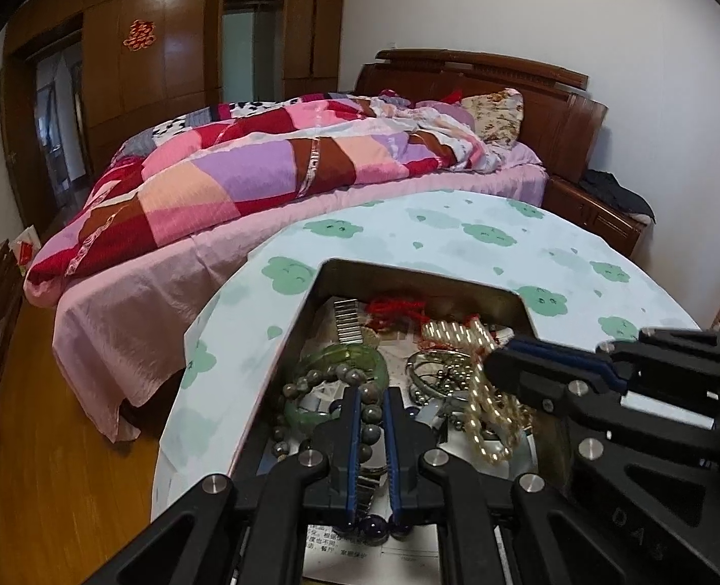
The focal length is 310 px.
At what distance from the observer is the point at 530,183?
1.196m

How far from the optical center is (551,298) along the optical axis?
27.4cm

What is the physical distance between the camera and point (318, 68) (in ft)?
8.740

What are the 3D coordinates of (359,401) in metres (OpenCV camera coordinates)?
(0.000, 0.039, 0.107)

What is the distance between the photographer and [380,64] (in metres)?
2.138

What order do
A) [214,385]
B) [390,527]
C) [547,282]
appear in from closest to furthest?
1. [390,527]
2. [214,385]
3. [547,282]

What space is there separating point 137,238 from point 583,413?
0.750 meters

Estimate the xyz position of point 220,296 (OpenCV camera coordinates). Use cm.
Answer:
(-11.8, 0.2, 24.5)

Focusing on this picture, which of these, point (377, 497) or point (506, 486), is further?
point (377, 497)

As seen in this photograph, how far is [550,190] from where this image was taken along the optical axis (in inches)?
49.41

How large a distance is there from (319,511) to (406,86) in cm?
247.4

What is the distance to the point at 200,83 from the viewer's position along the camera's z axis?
2.150 meters

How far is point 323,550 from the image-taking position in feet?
0.343

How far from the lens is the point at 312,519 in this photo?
0.206ft

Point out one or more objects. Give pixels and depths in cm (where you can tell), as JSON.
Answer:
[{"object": "wooden nightstand", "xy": [594, 215], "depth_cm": 109.2}, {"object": "grey bead bracelet", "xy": [345, 375]}, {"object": "pearl necklace", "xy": [487, 408]}, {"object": "metal tin", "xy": [416, 279], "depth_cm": 21.8}]

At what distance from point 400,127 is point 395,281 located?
110.8cm

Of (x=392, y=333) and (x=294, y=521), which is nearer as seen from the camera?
(x=294, y=521)

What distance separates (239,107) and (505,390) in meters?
2.089
